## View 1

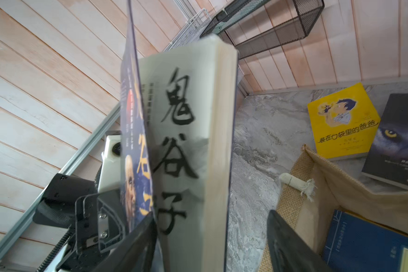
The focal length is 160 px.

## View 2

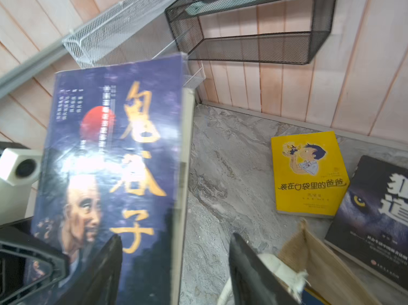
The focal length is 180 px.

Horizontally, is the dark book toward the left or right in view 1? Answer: Right
